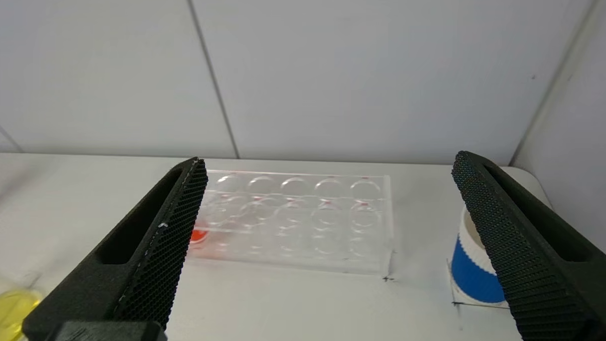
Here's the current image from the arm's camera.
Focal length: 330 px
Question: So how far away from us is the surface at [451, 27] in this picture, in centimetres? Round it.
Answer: about 35 centimetres

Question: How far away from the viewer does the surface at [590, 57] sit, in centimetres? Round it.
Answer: about 33 centimetres

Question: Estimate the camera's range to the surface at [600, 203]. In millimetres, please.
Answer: about 305 millimetres

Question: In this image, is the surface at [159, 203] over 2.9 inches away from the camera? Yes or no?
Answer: yes

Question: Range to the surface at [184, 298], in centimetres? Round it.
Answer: about 34 centimetres

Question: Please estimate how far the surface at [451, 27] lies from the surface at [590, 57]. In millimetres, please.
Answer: about 137 millimetres

